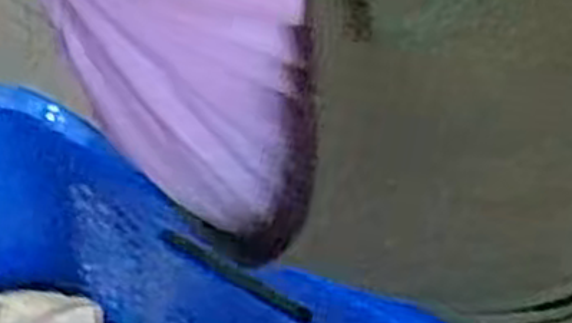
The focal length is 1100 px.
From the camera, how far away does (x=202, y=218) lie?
0.475 metres

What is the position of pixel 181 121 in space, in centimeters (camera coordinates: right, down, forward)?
(-4.1, -1.6, 42.9)

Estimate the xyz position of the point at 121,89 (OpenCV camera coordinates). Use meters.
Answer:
(-0.067, -0.029, 0.446)

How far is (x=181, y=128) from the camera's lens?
43.4cm

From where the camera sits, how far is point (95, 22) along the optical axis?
411mm

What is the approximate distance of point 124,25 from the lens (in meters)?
0.391

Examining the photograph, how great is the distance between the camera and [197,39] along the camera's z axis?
14.17 inches

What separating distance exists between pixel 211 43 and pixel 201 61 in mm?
19

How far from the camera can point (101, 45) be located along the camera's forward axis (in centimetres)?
42.6

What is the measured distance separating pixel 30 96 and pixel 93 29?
0.167 m

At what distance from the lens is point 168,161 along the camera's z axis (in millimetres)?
464

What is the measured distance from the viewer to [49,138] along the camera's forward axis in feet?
1.971

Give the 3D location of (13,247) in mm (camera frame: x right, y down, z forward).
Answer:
(-177, 55, 700)

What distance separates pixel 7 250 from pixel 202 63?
1.215 feet

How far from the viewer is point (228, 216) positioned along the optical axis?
0.458 metres
